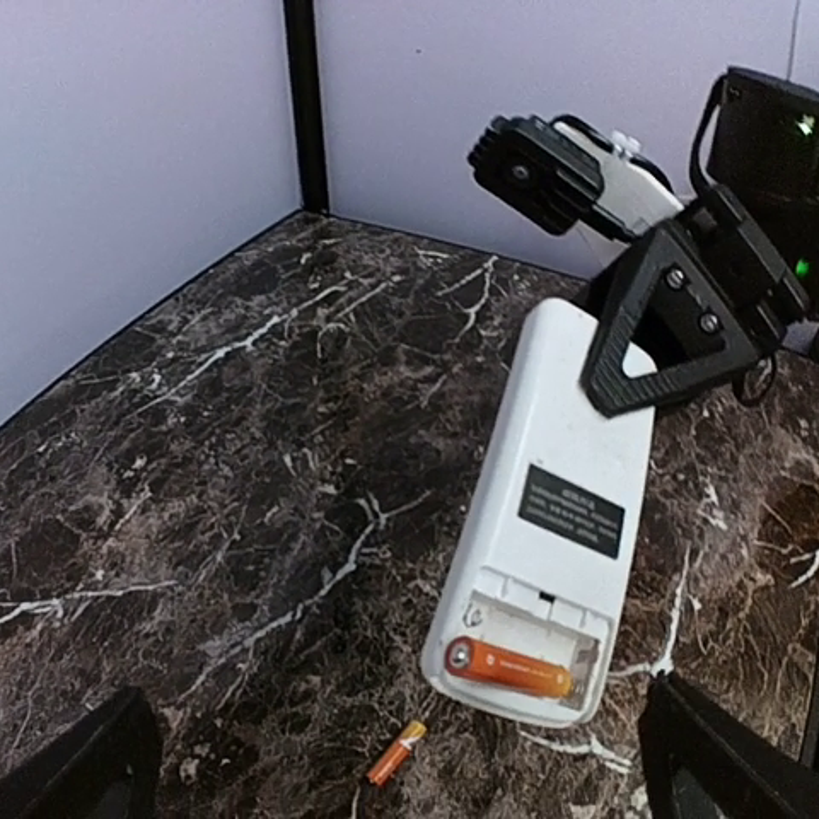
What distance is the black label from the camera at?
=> 16.1 centimeters
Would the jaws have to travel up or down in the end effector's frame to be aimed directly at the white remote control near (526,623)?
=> down
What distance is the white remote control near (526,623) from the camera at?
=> 15.1 centimeters
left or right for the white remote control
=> right
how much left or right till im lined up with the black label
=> 4.8 centimeters to the right
